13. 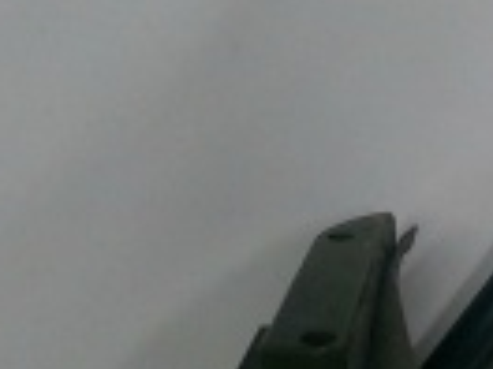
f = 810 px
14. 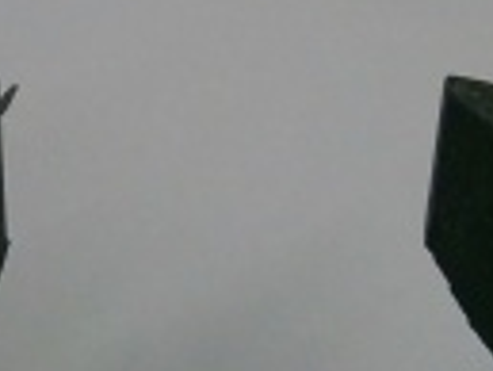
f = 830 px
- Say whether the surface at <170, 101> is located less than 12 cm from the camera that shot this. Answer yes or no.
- no
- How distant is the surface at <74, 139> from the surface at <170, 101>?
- 2.9 cm
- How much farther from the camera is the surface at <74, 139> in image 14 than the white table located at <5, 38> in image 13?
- 8.2 cm
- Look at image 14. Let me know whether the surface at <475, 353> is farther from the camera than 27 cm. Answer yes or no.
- no
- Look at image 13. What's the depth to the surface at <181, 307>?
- 11.4 cm
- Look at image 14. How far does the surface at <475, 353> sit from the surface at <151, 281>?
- 7.0 cm
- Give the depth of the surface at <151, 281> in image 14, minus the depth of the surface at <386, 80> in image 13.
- 7.4 cm
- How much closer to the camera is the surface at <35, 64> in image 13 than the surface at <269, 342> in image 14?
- 5.7 cm
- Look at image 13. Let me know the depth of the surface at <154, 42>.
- 11.6 cm
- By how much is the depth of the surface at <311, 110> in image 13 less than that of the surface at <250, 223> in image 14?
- 8.6 cm
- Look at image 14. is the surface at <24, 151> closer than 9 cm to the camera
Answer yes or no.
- no
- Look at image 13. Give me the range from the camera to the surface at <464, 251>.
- 10.4 cm
